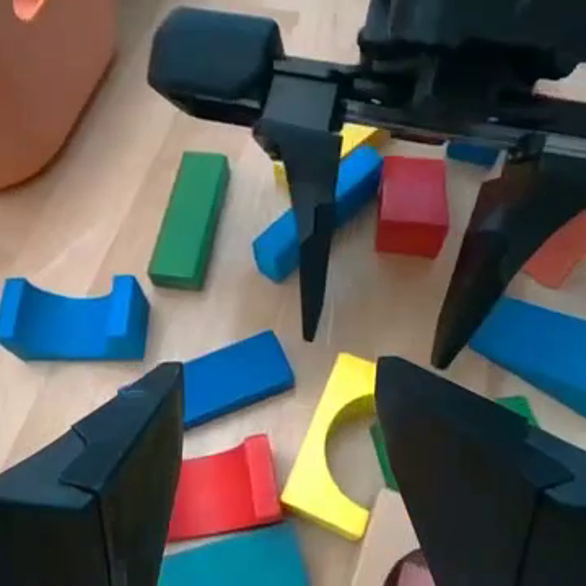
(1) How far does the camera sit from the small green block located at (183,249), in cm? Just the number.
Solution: 24.9
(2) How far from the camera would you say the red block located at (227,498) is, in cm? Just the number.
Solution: 20.0
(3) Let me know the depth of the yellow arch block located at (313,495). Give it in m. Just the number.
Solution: 0.179
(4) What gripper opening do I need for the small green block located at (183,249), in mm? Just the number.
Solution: 25
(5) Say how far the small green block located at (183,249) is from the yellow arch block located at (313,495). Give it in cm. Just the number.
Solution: 12.4
